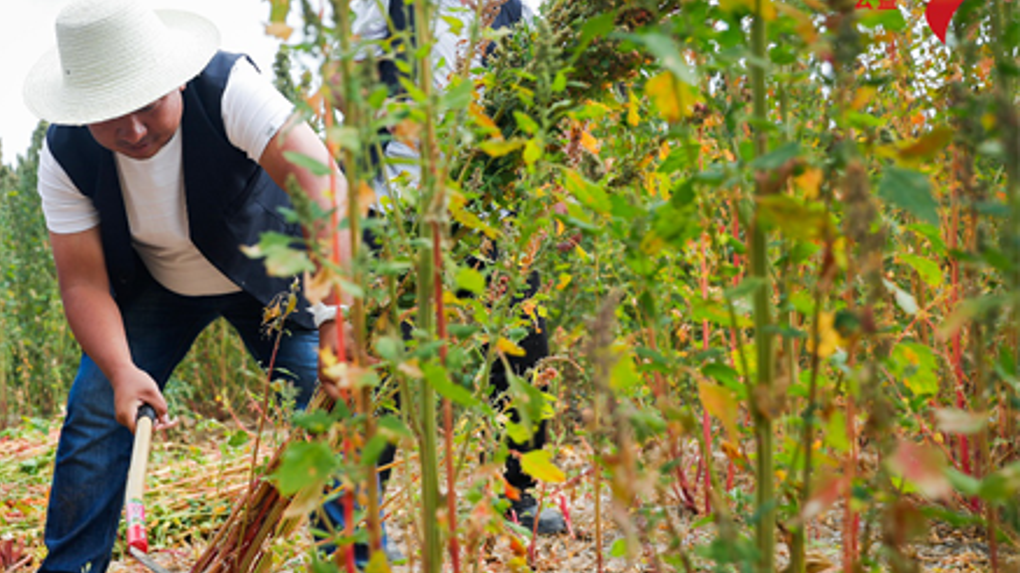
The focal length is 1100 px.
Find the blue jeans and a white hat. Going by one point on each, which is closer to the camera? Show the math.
Blue jeans: at (112, 443), depth ≈ 230.5 cm
White hat: at (115, 59), depth ≈ 208.7 cm
Depths: 208.7 < 230.5
Closer to the camera: white hat
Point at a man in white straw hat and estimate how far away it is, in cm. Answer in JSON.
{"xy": [157, 245], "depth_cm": 236.2}
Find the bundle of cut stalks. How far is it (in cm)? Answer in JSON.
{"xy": [236, 548], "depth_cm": 194.6}
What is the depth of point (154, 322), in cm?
245.9
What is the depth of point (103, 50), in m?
2.090
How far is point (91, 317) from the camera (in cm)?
226.3
